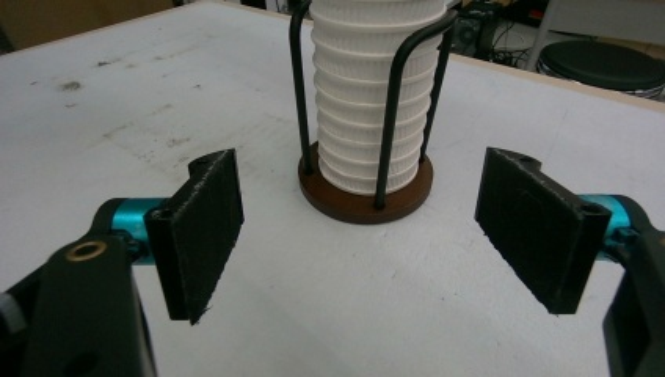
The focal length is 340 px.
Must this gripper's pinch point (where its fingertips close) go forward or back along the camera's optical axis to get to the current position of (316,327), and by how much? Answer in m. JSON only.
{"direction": "forward", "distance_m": 0.074}

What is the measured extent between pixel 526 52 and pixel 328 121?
2.17 m

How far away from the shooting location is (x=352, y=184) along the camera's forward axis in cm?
24.2

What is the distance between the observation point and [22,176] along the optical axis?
0.29 metres

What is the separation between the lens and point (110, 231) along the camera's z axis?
7.9cm

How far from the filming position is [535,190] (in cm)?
8.3

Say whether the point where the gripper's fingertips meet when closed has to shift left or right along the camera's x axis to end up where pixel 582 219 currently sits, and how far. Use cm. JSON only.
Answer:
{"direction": "right", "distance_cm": 4.3}

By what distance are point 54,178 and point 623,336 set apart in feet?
1.20

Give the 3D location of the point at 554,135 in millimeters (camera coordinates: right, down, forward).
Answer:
(209, -49, 318)

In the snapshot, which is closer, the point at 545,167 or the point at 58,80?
the point at 545,167

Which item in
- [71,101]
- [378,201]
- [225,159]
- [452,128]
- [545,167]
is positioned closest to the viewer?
[225,159]

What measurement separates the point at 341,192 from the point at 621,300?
0.618 ft

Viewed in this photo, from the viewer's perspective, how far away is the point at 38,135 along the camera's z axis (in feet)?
1.09

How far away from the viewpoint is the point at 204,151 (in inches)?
12.13

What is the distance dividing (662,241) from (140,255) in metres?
0.11

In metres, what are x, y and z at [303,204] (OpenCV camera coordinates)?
(-0.022, 0.013, 0.256)

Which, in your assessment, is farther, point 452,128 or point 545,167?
point 452,128

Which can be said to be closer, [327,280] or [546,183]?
[546,183]

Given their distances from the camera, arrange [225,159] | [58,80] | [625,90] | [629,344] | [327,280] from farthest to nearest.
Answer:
[625,90]
[58,80]
[327,280]
[225,159]
[629,344]

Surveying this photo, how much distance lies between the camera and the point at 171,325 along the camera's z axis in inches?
7.43

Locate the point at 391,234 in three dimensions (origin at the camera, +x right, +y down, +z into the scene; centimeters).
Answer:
(4.0, 3.2, 23.4)

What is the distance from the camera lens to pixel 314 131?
329 mm

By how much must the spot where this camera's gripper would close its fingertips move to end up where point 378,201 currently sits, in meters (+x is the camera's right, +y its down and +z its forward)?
(0.023, 0.003, 0.119)

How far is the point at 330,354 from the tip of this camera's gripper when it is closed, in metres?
0.10

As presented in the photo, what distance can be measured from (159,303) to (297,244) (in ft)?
0.29

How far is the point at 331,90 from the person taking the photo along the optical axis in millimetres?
204

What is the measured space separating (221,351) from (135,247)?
12.6 centimetres
